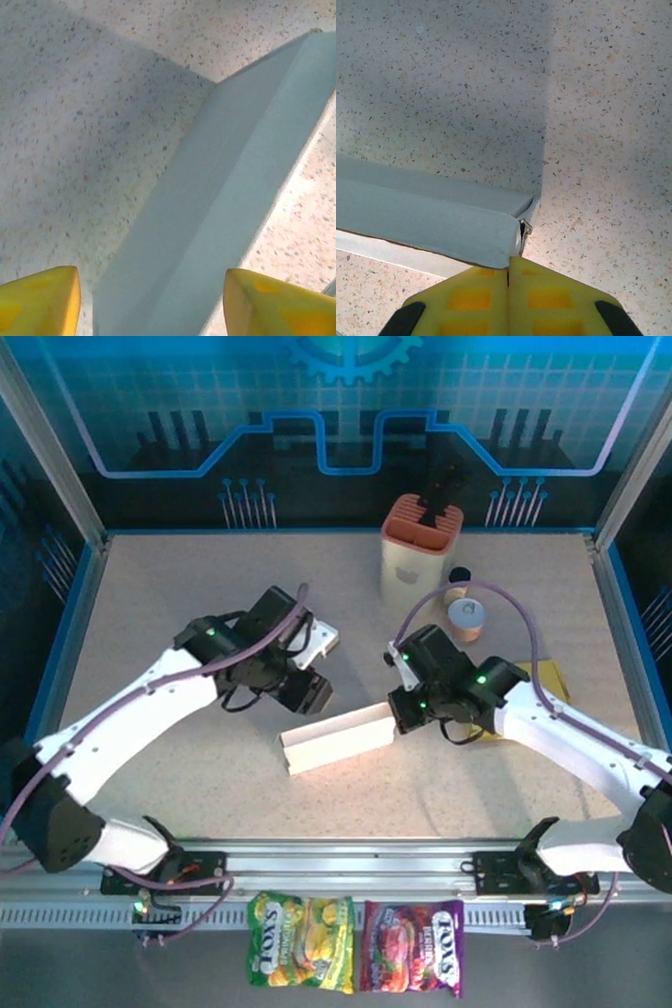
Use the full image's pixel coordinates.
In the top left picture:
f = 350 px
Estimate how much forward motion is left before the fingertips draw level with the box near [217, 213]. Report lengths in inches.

2.3

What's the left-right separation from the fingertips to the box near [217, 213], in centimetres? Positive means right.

+2.9

